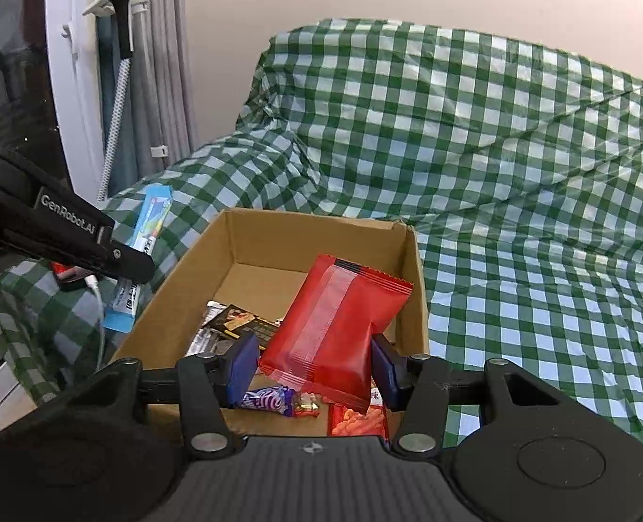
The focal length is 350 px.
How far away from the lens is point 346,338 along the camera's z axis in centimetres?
14.5

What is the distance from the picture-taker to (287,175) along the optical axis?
0.717m

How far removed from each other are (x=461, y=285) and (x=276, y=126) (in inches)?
20.42

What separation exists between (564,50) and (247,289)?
0.832 meters

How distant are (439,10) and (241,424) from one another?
3.062 feet

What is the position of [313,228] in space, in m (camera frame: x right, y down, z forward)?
(-0.012, -0.047, 0.518)

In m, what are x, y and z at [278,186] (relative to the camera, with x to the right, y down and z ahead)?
(-0.084, -0.145, 0.677)

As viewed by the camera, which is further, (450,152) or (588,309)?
(450,152)

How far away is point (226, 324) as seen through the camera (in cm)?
40.9

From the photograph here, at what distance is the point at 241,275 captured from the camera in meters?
0.550

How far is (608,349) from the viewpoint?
428 millimetres

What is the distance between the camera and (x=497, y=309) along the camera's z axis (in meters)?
0.529

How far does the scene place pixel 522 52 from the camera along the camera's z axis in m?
0.563

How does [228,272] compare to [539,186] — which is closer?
[228,272]

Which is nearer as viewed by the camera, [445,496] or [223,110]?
[445,496]

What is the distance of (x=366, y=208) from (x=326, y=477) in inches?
29.09

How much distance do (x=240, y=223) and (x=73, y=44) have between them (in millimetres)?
903

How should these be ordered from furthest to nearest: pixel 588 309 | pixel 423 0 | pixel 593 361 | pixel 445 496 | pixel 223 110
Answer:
pixel 223 110 > pixel 423 0 > pixel 588 309 > pixel 593 361 > pixel 445 496

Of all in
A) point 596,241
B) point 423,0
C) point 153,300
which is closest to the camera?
point 153,300

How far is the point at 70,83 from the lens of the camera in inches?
31.58

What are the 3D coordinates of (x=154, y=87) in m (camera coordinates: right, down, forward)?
(-0.446, -0.464, 0.787)

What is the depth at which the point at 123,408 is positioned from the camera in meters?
0.064

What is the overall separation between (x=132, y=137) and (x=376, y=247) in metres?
0.757
